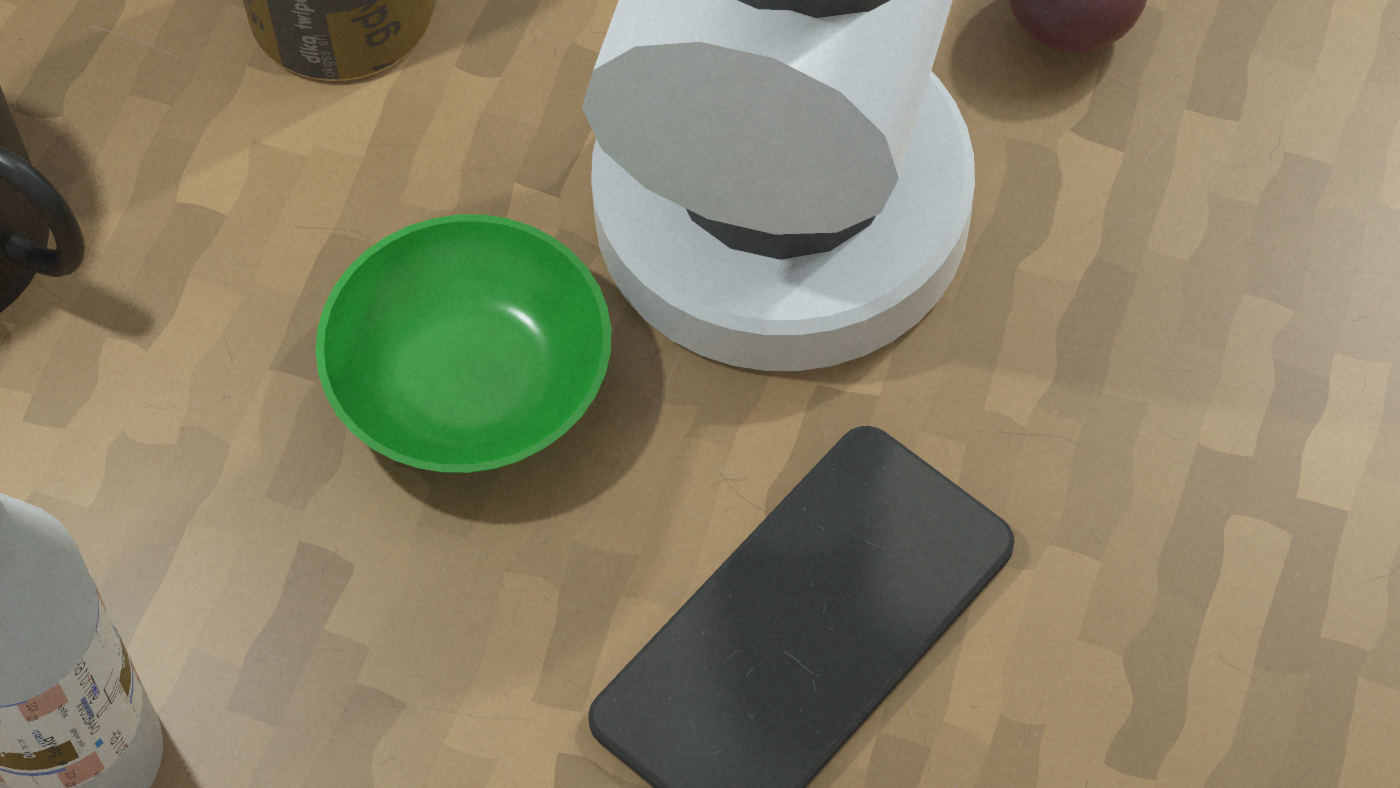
The bowl at (x=463, y=343) has a depth from the camera of 109.3 cm.
The camera's distance to the phone at (x=804, y=624) comes out to 103.2 cm.
The camera's distance to the point at (x=281, y=680) comes out to 103.4 cm.
The point at (x=1241, y=742) is at a depth of 101.8 cm.
